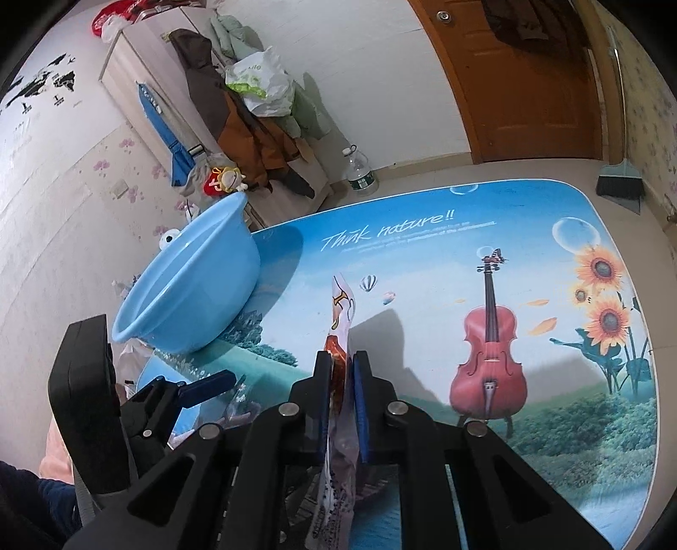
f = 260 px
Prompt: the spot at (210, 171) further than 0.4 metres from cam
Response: yes

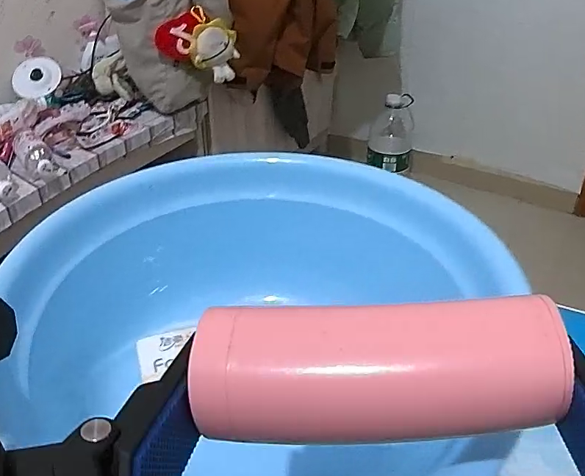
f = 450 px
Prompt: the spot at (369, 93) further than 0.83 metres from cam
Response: yes

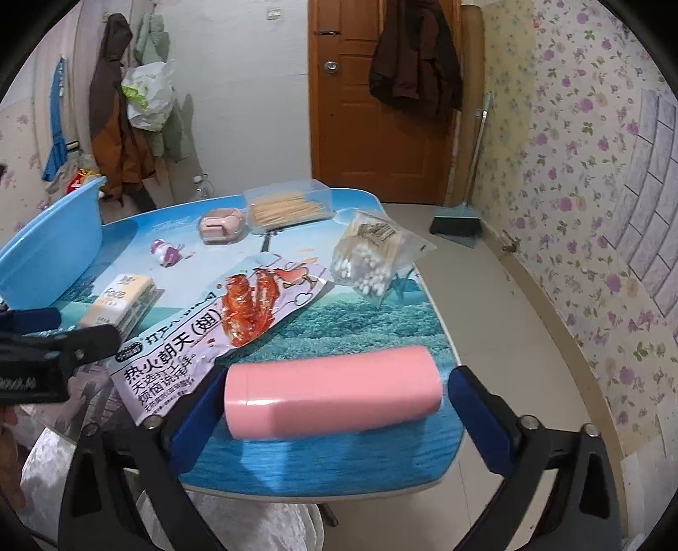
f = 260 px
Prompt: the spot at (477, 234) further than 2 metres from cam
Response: no

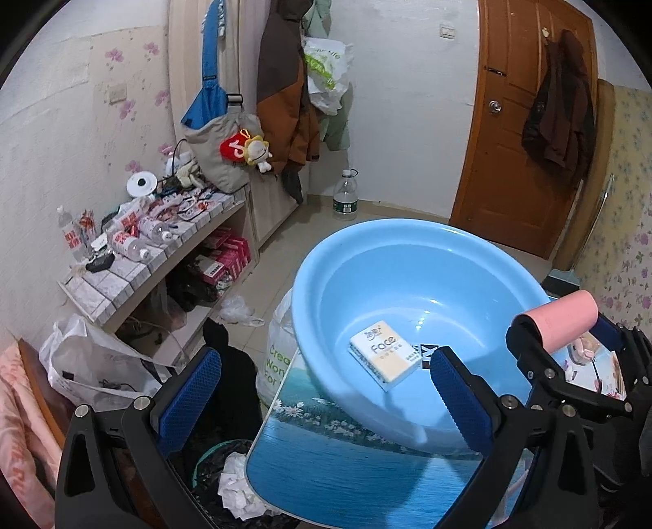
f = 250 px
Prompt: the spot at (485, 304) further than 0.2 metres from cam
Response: yes

